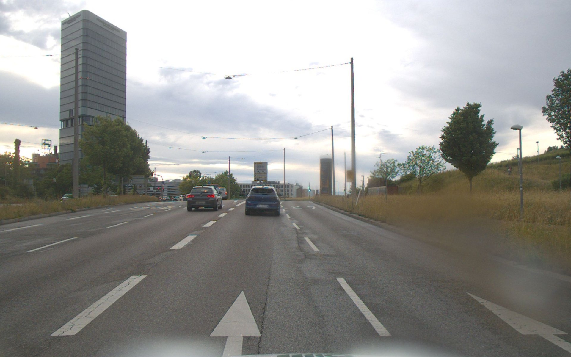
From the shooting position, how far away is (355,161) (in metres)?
38.8

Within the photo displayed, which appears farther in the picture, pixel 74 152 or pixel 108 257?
pixel 74 152

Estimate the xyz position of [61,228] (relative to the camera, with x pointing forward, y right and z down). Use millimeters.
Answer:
(16389, -7802, 1724)

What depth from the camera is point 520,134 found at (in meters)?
21.7

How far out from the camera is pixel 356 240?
41.7ft

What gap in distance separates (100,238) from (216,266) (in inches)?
227

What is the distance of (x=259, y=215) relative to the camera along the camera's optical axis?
22545mm

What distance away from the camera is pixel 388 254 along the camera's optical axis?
9992mm

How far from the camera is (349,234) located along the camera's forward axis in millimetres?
14054

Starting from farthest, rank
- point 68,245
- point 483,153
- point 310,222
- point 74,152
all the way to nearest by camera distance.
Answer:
point 74,152 > point 483,153 > point 310,222 > point 68,245

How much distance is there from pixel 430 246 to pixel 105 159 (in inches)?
1716

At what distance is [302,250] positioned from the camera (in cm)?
1077

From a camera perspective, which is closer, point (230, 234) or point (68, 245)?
point (68, 245)

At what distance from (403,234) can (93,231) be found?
9.46 meters

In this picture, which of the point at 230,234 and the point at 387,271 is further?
the point at 230,234

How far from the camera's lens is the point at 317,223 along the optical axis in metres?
18.6

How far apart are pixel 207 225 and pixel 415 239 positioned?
7285 millimetres

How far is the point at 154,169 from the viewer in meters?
74.3

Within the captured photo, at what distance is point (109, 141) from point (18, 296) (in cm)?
4395

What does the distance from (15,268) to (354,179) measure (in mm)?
31456

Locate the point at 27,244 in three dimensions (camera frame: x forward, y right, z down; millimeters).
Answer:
(12150, -6643, 1650)

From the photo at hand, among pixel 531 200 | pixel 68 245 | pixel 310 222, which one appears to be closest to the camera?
pixel 68 245

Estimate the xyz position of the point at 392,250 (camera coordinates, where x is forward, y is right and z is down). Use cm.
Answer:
(1056, 226, 158)
